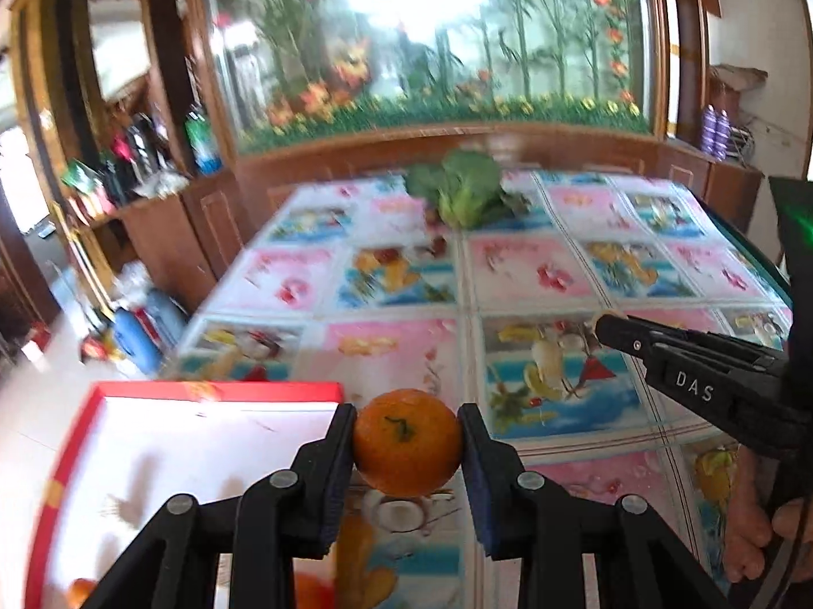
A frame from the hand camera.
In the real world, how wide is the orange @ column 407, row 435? about 3 cm
